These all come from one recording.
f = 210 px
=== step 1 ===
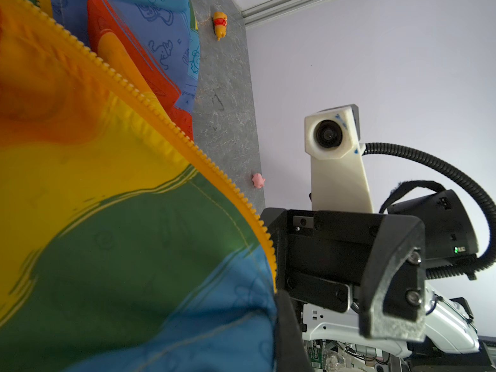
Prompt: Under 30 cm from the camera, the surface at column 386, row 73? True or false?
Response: false

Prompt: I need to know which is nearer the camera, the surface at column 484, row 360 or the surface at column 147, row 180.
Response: the surface at column 147, row 180

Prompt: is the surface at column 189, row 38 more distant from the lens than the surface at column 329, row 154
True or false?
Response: true

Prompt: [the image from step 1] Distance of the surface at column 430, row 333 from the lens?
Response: 29.8 cm

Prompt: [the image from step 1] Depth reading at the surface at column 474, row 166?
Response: 53.9 cm

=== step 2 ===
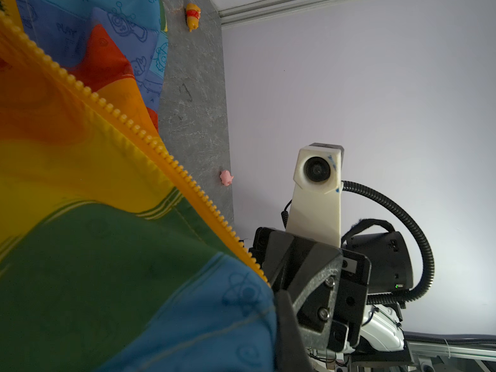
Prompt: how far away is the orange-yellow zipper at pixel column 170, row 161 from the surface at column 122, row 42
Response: 26.0 cm

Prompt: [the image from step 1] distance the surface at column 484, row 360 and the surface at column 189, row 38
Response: 59.2 cm

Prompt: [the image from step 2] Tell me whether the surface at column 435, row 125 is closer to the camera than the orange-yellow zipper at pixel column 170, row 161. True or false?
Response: false

